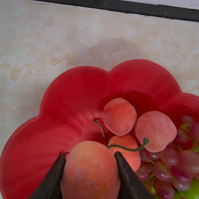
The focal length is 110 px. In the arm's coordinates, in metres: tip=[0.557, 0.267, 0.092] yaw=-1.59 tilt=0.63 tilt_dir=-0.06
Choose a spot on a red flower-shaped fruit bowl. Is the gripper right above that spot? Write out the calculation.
Red flower-shaped fruit bowl: pixel (73, 96)
Where the gripper would land: (89, 158)
Error right in the picture ≈ -0.018 m
Error up in the picture ≈ 0.055 m
Picture right, in the arm's axes = (cos(yaw), sin(yaw)) = (cos(-1.59), sin(-1.59)) = (-0.019, -1.000)
Picture up, in the arm's axes = (-sin(yaw), cos(yaw)) = (1.000, -0.019)
Move = error right × picture right + error up × picture up = -0.018 × (-0.019, -1.000) + 0.055 × (1.000, -0.019) = (0.055, 0.017) m
Target = tip + move = (0.557, 0.267) + (0.055, 0.017) = (0.612, 0.284) m
Length of the move = √(0.055² + 0.017²) = 0.058 m
Lined up (within 0.02 m)? 0.058 ≥ 0.02, so no
